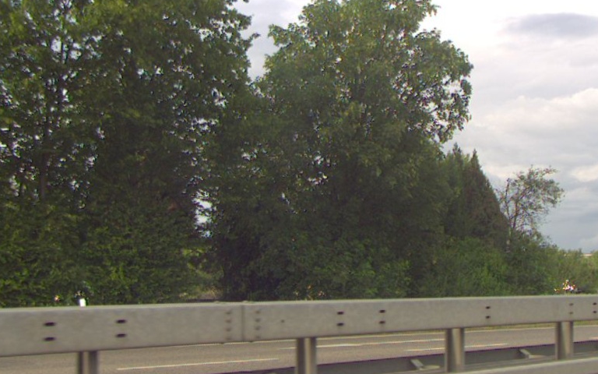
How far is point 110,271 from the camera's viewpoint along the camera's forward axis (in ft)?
60.0

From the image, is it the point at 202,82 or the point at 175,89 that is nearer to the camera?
the point at 175,89

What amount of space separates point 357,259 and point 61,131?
10.0 metres

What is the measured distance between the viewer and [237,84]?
2039 centimetres

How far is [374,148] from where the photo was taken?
2199cm

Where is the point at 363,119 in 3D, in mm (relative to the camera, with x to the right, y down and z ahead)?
(2141, -2165, 26656)

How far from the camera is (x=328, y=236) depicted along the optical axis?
77.8 feet

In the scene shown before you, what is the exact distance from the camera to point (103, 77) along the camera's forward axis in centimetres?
1688

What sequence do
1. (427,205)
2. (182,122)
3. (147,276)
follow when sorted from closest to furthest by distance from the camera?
(147,276) → (182,122) → (427,205)

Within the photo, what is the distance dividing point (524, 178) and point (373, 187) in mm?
7828

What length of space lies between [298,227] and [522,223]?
971cm

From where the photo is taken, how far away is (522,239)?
1101 inches

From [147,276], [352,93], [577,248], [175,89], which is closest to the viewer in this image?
[175,89]

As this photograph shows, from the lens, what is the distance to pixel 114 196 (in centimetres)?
1942

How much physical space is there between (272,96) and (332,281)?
5.64m

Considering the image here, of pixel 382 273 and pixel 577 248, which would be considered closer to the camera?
pixel 382 273

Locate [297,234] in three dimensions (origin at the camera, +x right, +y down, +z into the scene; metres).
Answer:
(-0.07, 1.39, 22.88)

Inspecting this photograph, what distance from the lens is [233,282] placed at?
30088 millimetres

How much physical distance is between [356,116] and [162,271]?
7.73 meters

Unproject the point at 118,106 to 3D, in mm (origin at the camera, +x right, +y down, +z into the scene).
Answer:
(-4107, -1749, 17276)

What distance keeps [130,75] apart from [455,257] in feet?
43.0

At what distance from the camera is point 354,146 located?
2246 centimetres

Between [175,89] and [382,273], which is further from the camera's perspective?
[382,273]
